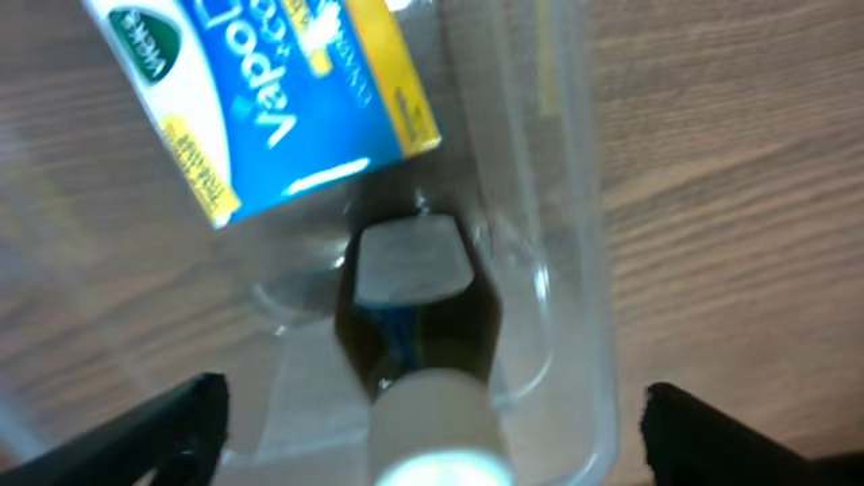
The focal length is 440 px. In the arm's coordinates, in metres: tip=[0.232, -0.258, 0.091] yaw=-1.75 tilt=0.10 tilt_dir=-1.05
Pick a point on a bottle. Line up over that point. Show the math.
Bottle: at (419, 315)
Spot straight below the gripper: (429, 399)
Error right in the image: about -0.002 m
Error up in the image: about 0.006 m
Image right, in the arm's axes = (cos(yaw), sin(yaw)) = (cos(-1.75), sin(-1.75)) = (-0.178, -0.984)
Image up, in the arm's axes = (-sin(yaw), cos(yaw)) = (0.984, -0.178)
Move = error right * image right + error up * image up = -0.002 * (-0.178, -0.984) + 0.006 * (0.984, -0.178) = (0.006, 0.001) m
Goal = tip + move = (0.232, -0.258) + (0.006, 0.001) = (0.238, -0.257) m
Distance to move = sqrt(0.006^2 + 0.001^2) = 0.006 m
Lined up to begin with (within 0.02 m)? 0.006 < 0.02, so yes
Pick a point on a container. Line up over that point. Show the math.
Container: at (151, 299)
Spot straight below the gripper: (429, 399)
Error right in the image: about -0.117 m
Error up in the image: about -0.029 m (measured parallel to the ground, though from here the point appears above the landing spot)
Image right, in the arm's axes = (cos(yaw), sin(yaw)) = (cos(-1.75), sin(-1.75)) = (-0.178, -0.984)
Image up, in the arm's axes = (-sin(yaw), cos(yaw)) = (0.984, -0.178)
Move = error right * image right + error up * image up = -0.117 * (-0.178, -0.984) + (-0.029) * (0.984, -0.178) = (-0.008, 0.120) m
Goal = tip + move = (0.232, -0.258) + (-0.008, 0.120) = (0.224, -0.138) m
Distance to move = sqrt((-0.008)^2 + 0.120^2) = 0.120 m
Lined up to begin with (within 0.02 m)? 0.120 >= 0.02, so no
